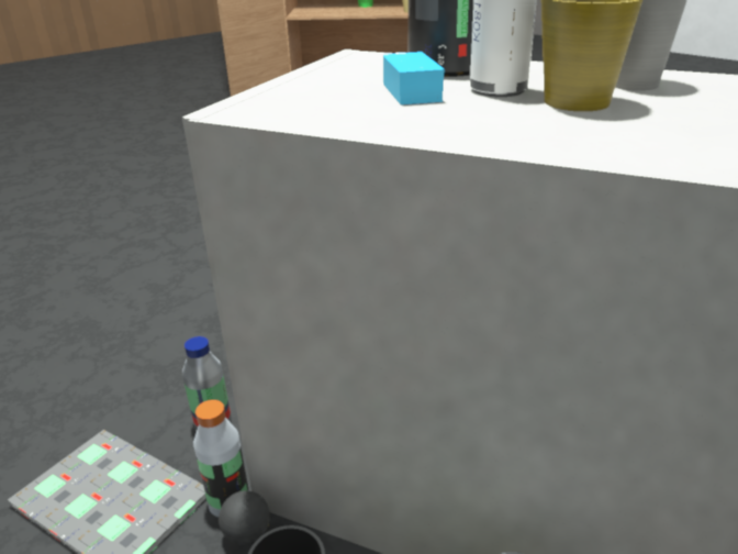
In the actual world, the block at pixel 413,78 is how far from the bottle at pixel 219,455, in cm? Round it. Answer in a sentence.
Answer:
Between the block at pixel 413,78 and the bottle at pixel 219,455, the distance is 45 centimetres.
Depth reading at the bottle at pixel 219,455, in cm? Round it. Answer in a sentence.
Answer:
Measured from the camera, the bottle at pixel 219,455 is 69 centimetres away.
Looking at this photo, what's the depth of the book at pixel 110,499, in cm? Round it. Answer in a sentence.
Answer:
The camera is separated from the book at pixel 110,499 by 76 centimetres.
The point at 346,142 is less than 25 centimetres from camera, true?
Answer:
No
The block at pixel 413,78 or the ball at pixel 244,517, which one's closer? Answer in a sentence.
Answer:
Of the ball at pixel 244,517 and the block at pixel 413,78, the shallower in depth is the block.
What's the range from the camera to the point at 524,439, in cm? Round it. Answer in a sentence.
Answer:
Relative to the camera, the point at 524,439 sits at a depth of 53 centimetres.
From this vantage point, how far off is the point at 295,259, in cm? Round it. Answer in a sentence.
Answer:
The point at 295,259 appears at a camera distance of 54 centimetres.
